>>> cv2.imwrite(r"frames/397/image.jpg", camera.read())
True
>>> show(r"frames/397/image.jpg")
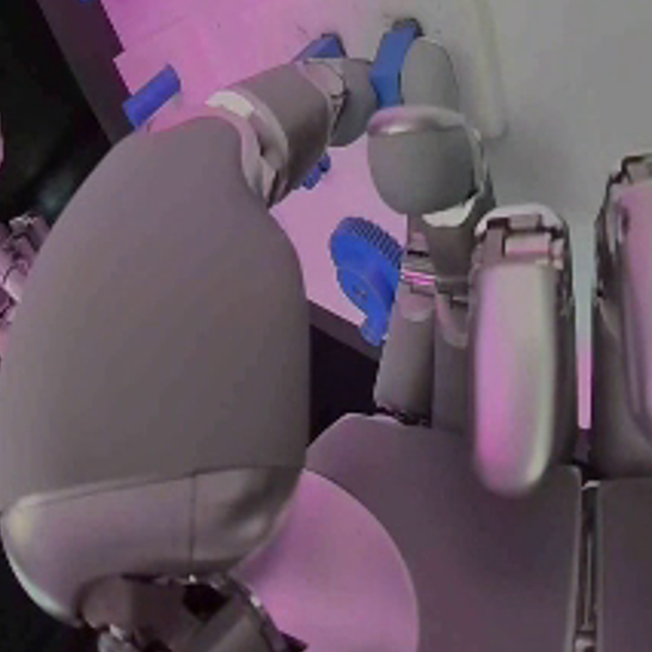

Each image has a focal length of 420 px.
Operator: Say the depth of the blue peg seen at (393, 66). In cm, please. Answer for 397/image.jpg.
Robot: 11.0 centimeters
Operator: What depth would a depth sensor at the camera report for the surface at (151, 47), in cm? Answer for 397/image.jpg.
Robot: 25.4 centimeters
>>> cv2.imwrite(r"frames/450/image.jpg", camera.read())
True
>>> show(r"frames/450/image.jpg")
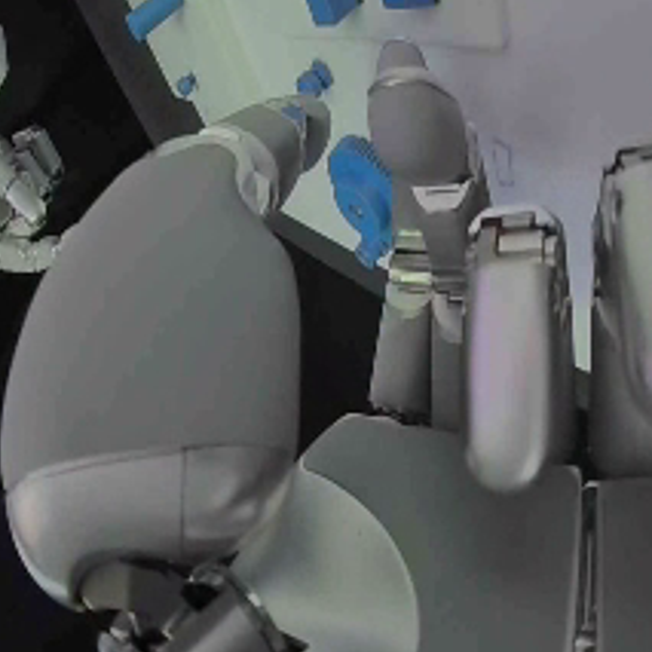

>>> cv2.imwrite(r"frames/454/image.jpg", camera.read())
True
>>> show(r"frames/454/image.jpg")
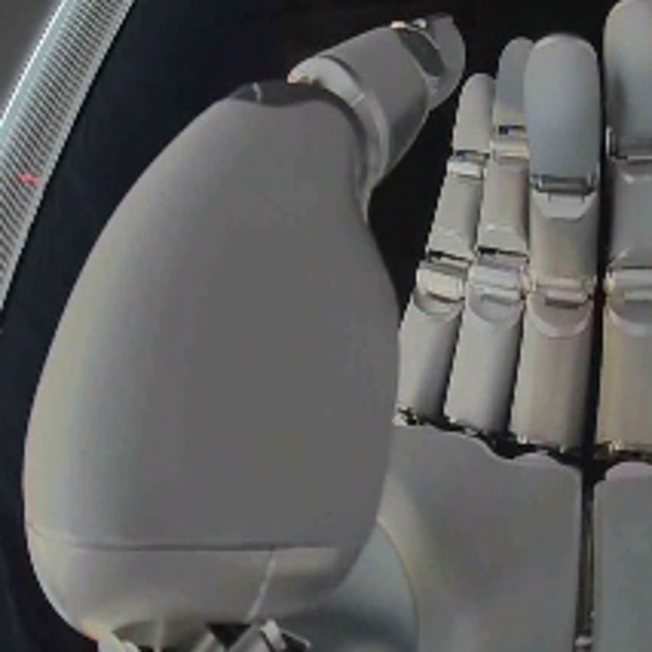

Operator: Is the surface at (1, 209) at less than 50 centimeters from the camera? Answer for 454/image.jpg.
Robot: No
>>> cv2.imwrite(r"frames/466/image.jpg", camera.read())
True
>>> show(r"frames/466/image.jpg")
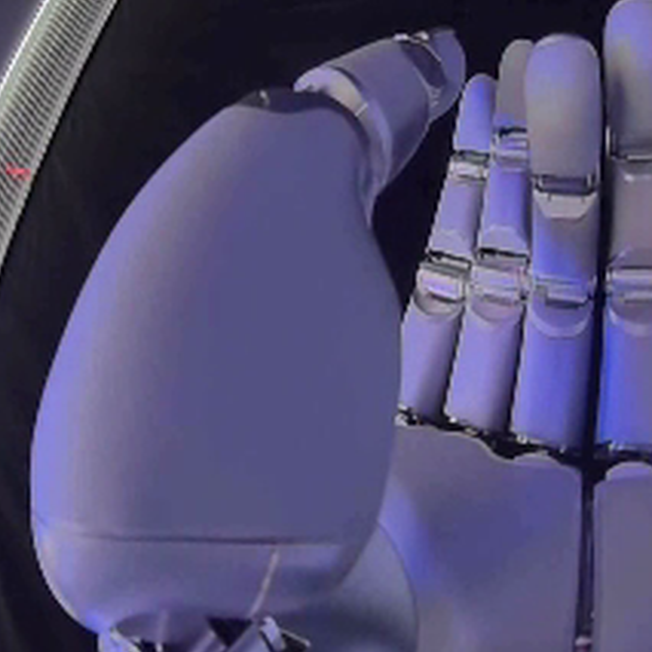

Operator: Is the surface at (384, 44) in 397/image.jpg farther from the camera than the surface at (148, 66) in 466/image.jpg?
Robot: No
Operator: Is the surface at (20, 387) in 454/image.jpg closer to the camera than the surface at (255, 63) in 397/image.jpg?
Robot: No
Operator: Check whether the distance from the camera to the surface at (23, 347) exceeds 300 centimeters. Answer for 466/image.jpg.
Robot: No
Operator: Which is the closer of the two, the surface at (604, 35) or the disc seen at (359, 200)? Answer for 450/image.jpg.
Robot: The surface at (604, 35)
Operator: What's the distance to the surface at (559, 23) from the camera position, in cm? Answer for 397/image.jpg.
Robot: 9.0 centimeters
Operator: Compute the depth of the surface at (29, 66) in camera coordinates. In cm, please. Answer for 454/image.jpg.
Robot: 103.0 centimeters
